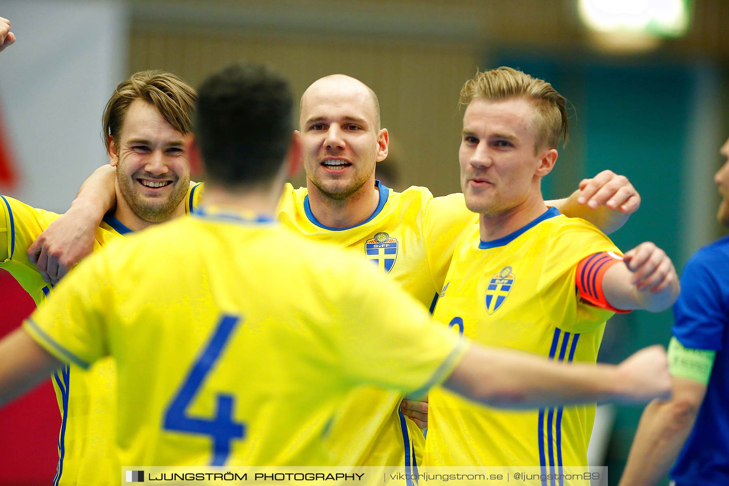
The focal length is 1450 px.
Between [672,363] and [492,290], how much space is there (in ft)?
3.96

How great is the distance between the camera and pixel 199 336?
159 inches

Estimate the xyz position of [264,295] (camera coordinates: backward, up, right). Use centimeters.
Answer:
(-403, -14, -28)

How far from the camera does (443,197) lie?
7551 mm

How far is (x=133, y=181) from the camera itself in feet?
22.5

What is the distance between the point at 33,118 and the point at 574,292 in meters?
10.8

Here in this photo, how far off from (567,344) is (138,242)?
215 centimetres

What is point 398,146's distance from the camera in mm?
22328

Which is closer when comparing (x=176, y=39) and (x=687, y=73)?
(x=176, y=39)

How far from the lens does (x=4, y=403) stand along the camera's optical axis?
4.05m

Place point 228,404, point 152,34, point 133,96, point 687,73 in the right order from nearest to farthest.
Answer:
point 228,404 → point 133,96 → point 152,34 → point 687,73

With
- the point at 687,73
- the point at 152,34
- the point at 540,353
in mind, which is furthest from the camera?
the point at 687,73

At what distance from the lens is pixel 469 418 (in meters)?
5.95

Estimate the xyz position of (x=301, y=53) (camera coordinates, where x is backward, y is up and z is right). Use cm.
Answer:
(-2262, 295, -99)

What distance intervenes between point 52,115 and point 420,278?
9142 mm

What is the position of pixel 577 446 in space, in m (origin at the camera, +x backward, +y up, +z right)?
(-5.95, -0.83, 0.88)

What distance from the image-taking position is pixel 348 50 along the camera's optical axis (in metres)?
23.0

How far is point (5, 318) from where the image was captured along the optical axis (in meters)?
12.7

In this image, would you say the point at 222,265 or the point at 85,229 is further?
the point at 85,229

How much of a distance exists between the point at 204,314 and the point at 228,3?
60.9 feet

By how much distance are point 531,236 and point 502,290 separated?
305 millimetres

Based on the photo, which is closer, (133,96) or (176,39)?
(133,96)

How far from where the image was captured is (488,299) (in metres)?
6.00
